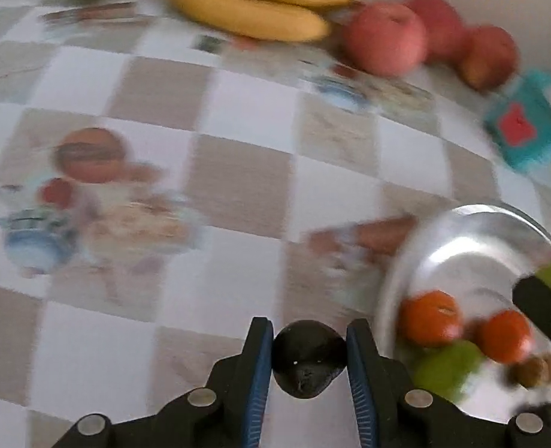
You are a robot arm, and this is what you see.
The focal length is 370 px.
How far away does point <214, 34> sit from the point where this was shot, in centimeters?
Answer: 27.0 centimeters
How far away does point <96, 261> sit from the point where this was shot, in centimeters?
Answer: 18.5 centimeters
How far away does point <150, 340> sit from the point where this was shot, in centimeters?
Answer: 17.7 centimeters
How far away does point <273, 200> sit from the point where this was shot, in centimeters?
Answer: 22.5 centimeters
How far away does point <544, 307> sit from the point where this was shot, in centimeters?
Answer: 12.8 centimeters
How far away does point <166, 285> sit from the point where this was shot, in centimeters?
Answer: 19.1 centimeters
How far is point <200, 161> from where the picture was taken, in centimeters?
Answer: 22.3 centimeters
